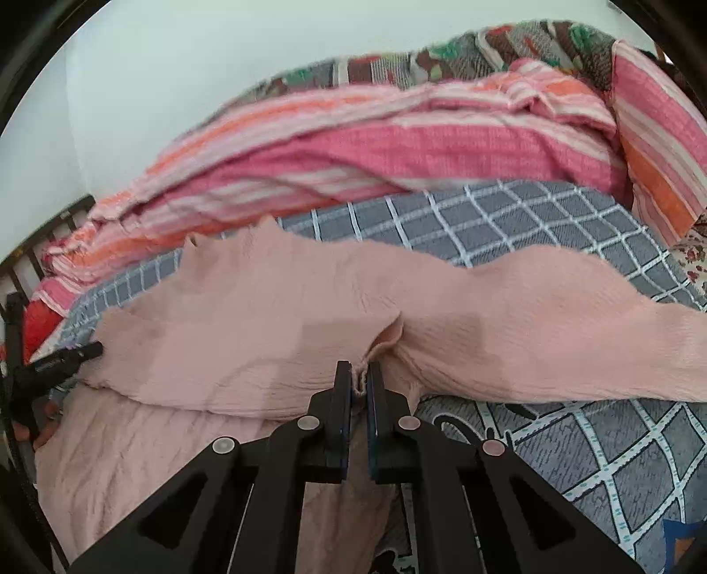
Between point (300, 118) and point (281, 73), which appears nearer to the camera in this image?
point (300, 118)

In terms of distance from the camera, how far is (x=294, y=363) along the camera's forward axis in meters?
0.152

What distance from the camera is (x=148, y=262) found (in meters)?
0.332

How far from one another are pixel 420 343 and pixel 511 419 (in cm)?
6.1

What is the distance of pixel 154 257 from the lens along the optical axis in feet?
1.092

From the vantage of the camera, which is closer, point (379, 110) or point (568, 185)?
point (568, 185)

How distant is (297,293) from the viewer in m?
0.220

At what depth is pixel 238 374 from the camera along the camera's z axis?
0.150 m

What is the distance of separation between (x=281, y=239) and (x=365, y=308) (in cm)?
14.3

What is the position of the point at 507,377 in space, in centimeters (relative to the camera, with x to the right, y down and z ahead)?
(6.9, 3.5, 10.9)

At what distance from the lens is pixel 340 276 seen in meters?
0.225

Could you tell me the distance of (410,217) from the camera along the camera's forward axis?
0.264 meters

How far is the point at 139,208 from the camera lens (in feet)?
1.243

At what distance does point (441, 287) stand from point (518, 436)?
11.5 centimetres

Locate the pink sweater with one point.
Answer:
[248, 336]

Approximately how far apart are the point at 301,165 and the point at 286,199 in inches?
2.06

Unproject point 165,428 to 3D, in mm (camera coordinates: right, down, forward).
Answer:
(-118, 78, 122)

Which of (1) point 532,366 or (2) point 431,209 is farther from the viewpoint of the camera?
(2) point 431,209
